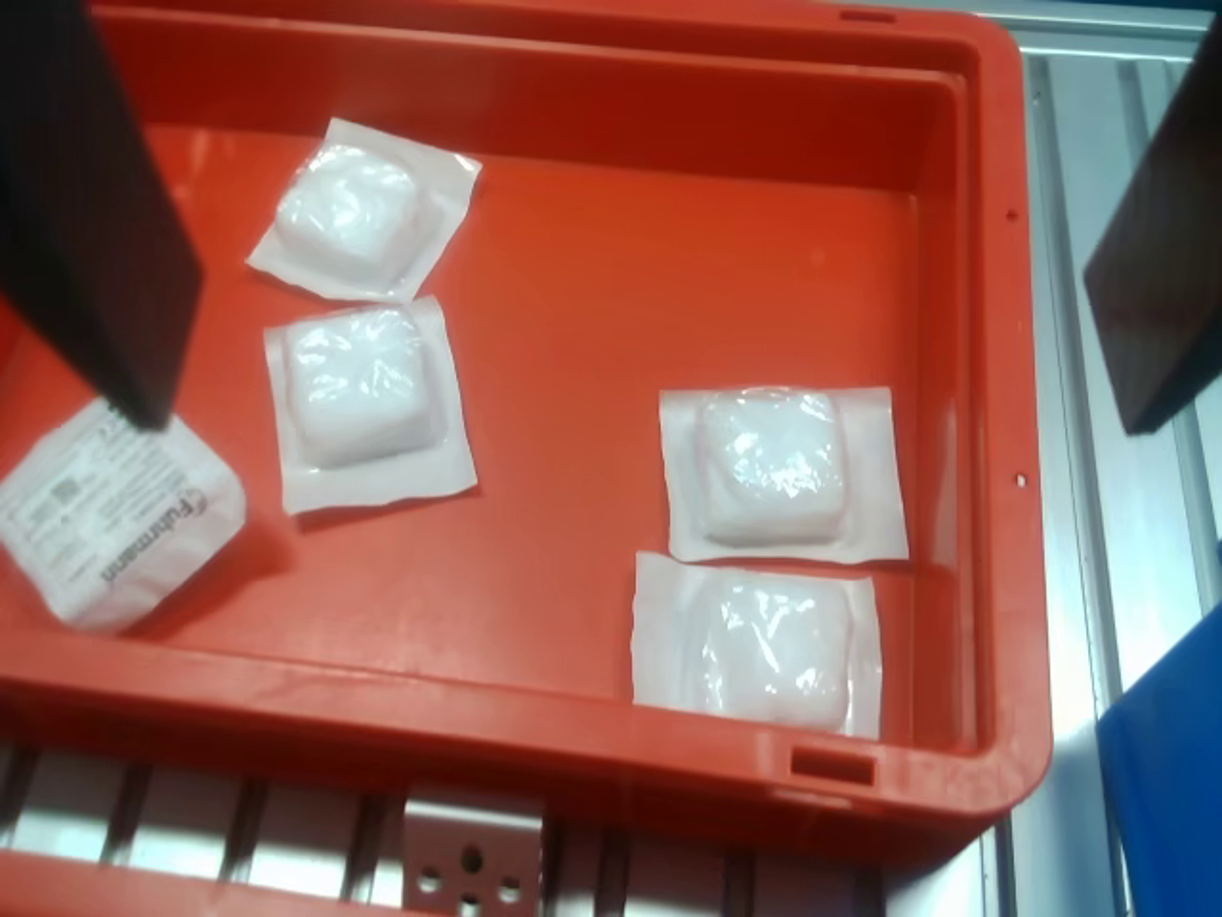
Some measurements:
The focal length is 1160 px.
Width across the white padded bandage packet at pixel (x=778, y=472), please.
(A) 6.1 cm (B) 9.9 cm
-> A
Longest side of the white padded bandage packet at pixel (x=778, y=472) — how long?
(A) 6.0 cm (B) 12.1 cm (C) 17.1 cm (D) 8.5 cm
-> D
